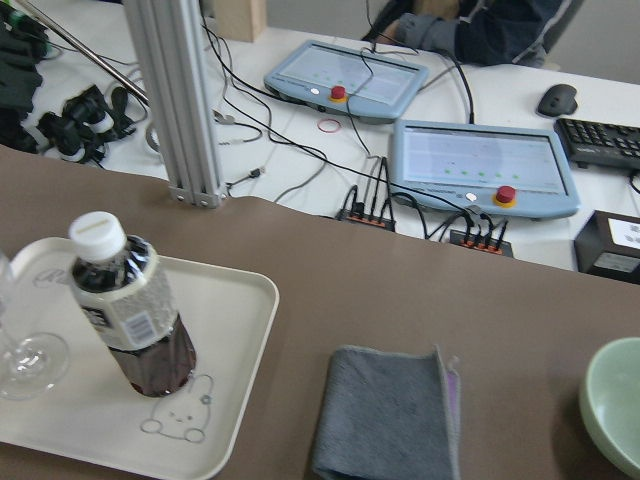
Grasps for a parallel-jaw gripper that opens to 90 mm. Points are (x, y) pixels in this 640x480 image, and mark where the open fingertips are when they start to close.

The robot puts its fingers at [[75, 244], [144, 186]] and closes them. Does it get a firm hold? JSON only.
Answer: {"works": false, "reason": "slips"}

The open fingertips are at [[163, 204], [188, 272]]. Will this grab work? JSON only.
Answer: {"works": false, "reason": "misses"}

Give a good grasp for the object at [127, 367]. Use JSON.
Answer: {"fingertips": [[60, 292], [155, 221]]}

